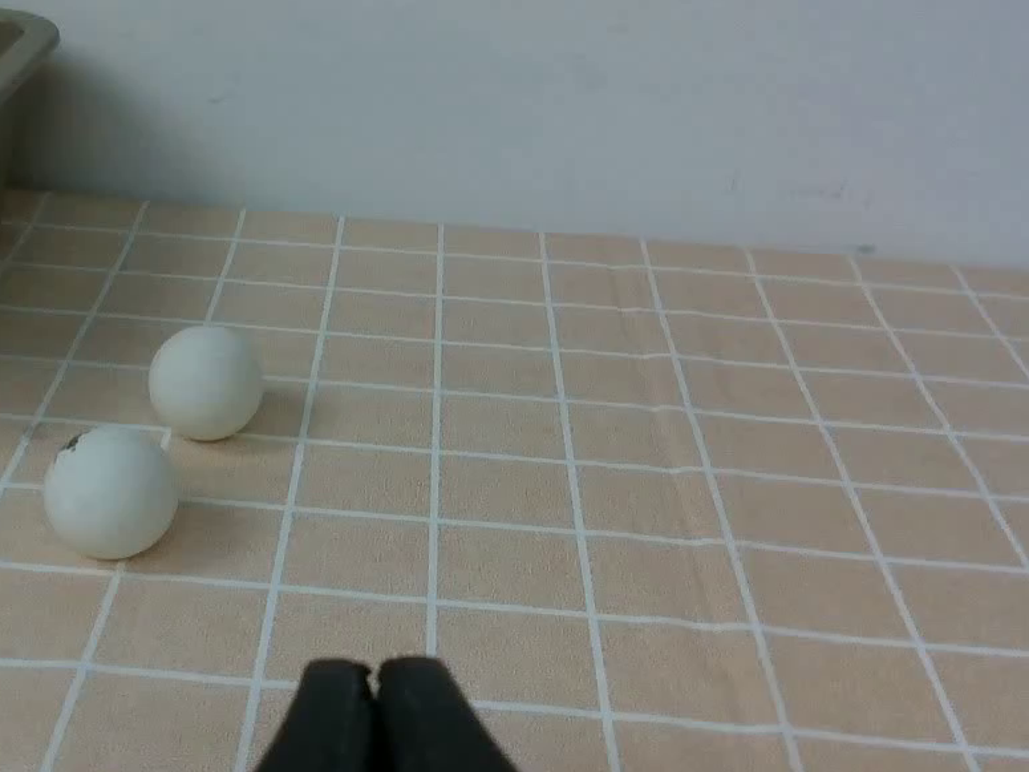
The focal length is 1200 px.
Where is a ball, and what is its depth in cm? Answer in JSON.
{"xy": [112, 490], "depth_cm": 35.0}
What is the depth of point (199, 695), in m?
0.329
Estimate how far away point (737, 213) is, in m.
0.576
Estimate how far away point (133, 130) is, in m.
0.585
